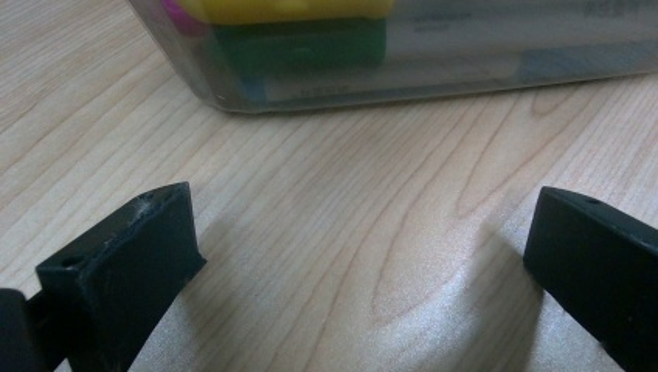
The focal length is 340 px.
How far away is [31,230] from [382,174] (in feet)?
0.356

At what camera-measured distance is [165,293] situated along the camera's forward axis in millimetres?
75

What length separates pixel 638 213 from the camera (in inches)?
4.17

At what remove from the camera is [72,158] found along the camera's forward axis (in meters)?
0.110

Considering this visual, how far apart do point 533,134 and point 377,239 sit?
6.8cm

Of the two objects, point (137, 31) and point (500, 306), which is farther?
point (137, 31)

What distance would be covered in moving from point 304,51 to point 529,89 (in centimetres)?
8.8

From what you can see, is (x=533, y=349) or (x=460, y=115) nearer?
(x=533, y=349)

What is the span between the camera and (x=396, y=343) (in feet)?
0.295

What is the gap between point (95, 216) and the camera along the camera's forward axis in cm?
10.2

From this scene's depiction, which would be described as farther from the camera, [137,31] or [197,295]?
[137,31]

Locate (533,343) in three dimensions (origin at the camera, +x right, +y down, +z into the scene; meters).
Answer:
(0.055, 0.042, 0.090)

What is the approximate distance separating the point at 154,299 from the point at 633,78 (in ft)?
0.581

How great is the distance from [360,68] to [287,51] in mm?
24

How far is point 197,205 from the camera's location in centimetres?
10.5

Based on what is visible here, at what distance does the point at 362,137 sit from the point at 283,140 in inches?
1.07

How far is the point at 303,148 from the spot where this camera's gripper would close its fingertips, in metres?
0.027

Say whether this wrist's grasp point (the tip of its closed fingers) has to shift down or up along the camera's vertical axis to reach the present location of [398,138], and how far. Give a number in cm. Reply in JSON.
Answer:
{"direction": "up", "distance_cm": 2.4}

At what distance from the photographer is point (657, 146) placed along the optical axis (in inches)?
4.56

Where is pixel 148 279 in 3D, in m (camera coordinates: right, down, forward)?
(-0.037, 0.019, 0.069)

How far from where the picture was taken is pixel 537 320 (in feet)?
0.303

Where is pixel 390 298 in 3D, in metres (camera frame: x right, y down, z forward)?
(0.017, 0.032, 0.095)

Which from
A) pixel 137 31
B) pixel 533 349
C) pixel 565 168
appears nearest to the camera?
pixel 533 349

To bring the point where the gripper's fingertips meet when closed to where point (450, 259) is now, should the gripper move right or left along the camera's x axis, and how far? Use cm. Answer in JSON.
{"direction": "right", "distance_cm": 2.6}

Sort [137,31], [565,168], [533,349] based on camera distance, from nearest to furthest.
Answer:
[533,349], [565,168], [137,31]

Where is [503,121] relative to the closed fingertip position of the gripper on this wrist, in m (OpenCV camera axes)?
(0.053, -0.031, 0.006)

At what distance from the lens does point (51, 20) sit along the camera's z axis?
0.446ft
